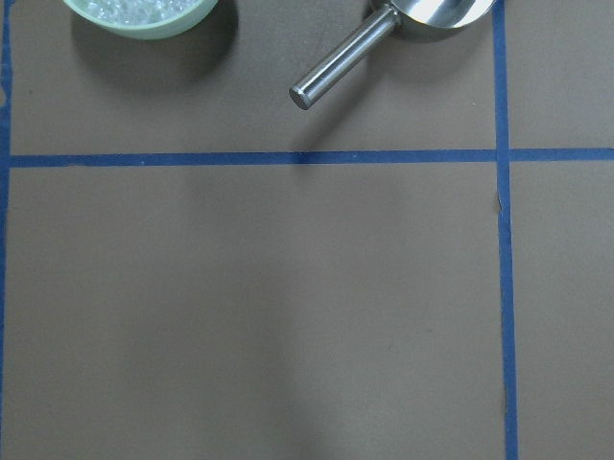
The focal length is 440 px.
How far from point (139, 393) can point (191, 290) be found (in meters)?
0.089

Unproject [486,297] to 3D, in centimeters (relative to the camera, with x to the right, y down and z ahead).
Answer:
(14.1, 5.4, 34.9)

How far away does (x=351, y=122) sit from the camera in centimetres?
35.6

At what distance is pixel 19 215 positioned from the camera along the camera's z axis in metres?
0.352

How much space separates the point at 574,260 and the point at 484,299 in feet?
0.256

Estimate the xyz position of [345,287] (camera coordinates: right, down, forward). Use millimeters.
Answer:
(30, 47, 350)

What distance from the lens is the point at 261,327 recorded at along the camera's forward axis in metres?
0.348

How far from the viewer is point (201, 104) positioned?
356mm

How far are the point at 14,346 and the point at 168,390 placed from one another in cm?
12.6

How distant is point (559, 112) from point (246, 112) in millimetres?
252

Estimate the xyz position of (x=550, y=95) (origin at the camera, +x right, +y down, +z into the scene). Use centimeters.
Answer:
(19.5, -10.8, 35.7)

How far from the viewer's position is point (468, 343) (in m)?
0.348

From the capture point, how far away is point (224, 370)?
34.7cm

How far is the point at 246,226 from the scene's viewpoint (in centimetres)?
35.2

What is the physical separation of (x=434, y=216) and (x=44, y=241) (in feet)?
1.015

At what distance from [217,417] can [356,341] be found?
0.404 ft

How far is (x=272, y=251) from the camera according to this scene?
0.351m

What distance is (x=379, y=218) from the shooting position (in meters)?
0.352
